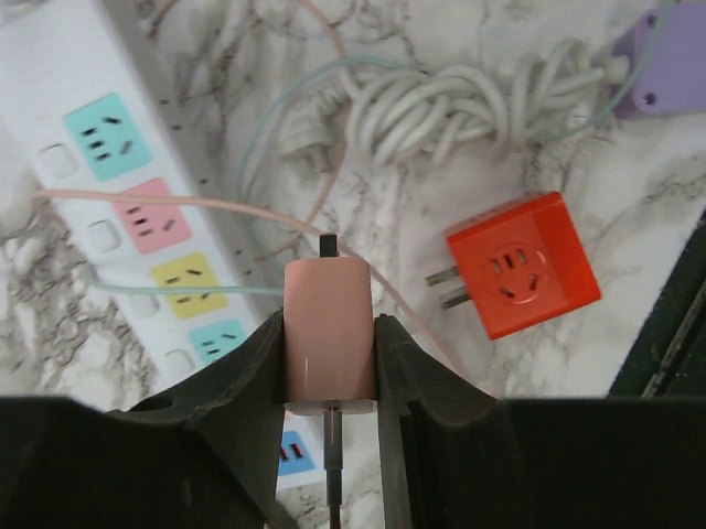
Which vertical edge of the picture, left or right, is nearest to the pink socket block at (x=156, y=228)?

Left

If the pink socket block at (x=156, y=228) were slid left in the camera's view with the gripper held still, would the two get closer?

No

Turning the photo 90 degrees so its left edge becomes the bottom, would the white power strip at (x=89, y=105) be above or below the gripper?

Below

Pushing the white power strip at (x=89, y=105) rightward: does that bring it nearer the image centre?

Yes

